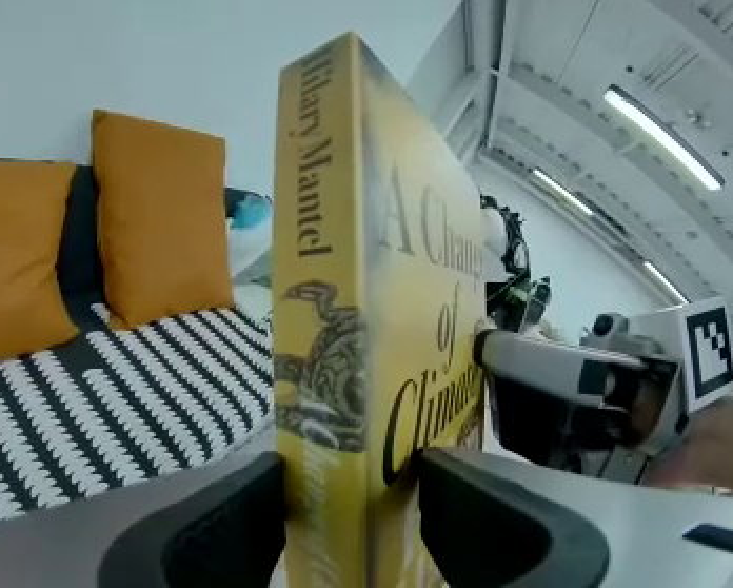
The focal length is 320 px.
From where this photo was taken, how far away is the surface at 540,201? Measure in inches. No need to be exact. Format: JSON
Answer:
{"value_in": 179}
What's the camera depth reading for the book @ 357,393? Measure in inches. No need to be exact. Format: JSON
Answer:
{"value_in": 3}
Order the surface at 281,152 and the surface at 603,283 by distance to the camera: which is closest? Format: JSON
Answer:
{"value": "surface at 281,152"}
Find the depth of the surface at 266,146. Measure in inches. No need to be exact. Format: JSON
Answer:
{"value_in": 45}
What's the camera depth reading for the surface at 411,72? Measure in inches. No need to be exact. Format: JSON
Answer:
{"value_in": 67}
